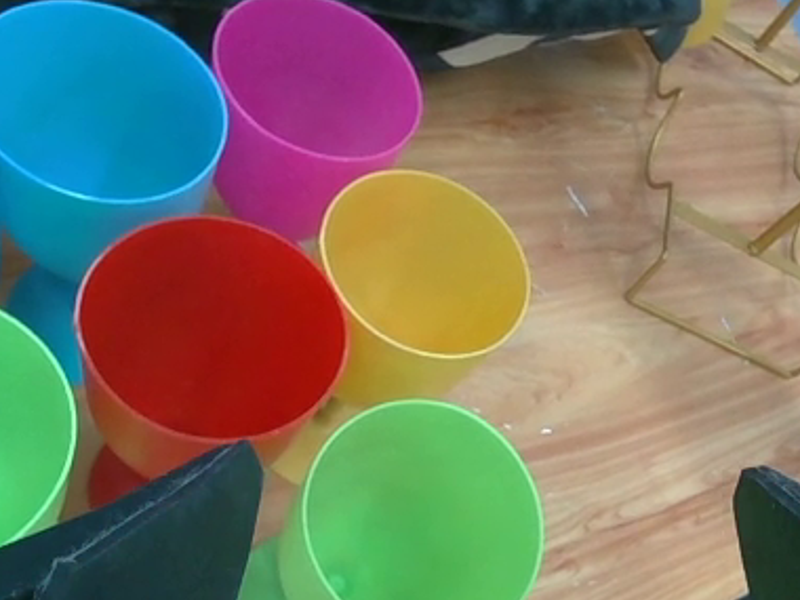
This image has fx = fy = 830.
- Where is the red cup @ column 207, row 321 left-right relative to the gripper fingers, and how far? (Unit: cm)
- 11.5 centimeters left
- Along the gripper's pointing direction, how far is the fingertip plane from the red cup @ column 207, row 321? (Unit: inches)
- 5.3 inches
